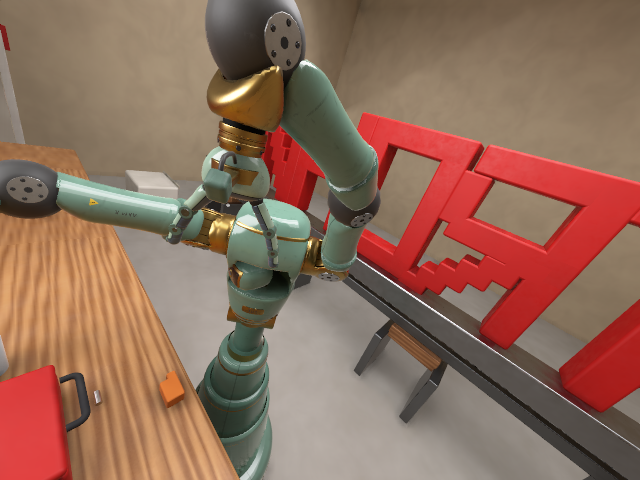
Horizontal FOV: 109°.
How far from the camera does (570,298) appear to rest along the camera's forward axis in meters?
3.432

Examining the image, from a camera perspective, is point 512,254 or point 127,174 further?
point 127,174

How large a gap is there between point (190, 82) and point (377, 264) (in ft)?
13.100

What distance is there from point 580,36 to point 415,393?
4917mm

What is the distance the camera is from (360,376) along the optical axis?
5.752ft

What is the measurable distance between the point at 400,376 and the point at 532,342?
92.70 inches

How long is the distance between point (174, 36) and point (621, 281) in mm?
6934

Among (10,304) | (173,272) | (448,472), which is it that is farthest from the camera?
(173,272)

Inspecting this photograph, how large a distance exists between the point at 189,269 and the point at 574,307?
523.0cm

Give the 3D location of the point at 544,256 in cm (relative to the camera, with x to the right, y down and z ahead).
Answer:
(109.3, 8.0, 111.8)

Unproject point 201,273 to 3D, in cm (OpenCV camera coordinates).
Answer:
(-113.6, 32.1, 220.2)

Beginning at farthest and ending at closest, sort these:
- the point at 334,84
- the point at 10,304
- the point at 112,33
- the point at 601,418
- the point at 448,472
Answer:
the point at 334,84 > the point at 112,33 > the point at 448,472 > the point at 601,418 > the point at 10,304

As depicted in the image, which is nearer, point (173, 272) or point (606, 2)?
point (173, 272)

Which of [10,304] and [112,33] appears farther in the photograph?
[112,33]

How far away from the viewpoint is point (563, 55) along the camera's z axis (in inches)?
124.74

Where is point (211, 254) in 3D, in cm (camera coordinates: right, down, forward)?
(-118.5, 15.8, 250.8)

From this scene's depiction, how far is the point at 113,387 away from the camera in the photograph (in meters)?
0.537

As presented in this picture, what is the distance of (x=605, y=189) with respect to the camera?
38.17 inches

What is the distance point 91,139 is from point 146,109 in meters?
0.813

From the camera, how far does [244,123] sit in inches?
6.40

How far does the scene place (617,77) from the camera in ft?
9.530

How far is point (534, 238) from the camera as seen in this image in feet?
11.820

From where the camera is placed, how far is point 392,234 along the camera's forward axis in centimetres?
510.2
